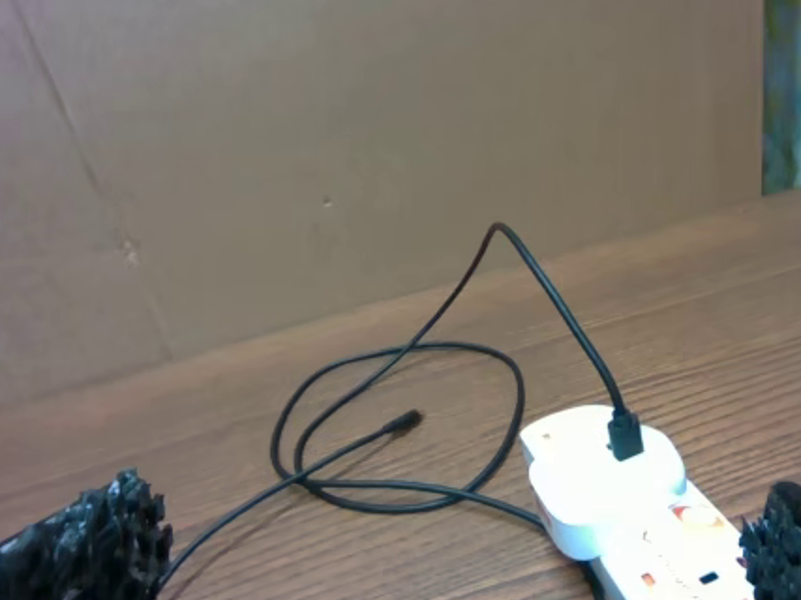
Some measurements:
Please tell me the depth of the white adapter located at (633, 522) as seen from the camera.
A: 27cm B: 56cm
A
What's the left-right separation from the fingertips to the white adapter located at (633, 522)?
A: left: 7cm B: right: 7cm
B
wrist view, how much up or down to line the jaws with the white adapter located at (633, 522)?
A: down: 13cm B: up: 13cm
A
